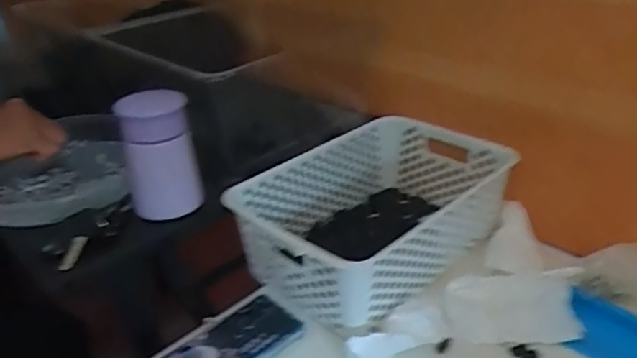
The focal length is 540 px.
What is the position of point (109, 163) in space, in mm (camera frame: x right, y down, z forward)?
(-281, -21, 724)

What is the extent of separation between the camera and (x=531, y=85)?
890 millimetres

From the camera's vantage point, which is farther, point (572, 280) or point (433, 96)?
point (433, 96)

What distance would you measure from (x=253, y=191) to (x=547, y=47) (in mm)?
546

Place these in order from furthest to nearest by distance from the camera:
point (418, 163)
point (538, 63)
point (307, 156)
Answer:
1. point (538, 63)
2. point (418, 163)
3. point (307, 156)

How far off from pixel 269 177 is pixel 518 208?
1.031 ft

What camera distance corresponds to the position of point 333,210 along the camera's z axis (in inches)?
29.34

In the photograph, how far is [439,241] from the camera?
0.58m

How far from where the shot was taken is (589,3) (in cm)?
82.9

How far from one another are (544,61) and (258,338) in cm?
64.1

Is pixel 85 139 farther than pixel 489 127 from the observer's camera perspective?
No

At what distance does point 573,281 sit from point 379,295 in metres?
0.24

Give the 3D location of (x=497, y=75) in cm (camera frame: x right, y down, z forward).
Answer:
(29.5, -17.0, 88.6)

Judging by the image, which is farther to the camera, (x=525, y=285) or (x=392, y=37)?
(x=392, y=37)

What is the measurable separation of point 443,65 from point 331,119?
20.5cm

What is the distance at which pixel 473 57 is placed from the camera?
872 mm

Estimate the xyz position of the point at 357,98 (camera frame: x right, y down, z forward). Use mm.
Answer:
(62, -127, 847)

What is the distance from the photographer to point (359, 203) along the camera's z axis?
0.78m

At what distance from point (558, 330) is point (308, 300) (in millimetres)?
273

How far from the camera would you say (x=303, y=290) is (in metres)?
0.56

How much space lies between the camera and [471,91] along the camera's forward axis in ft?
2.93

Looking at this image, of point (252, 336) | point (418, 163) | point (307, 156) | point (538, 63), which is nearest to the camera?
point (252, 336)

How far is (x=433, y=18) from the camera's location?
828mm
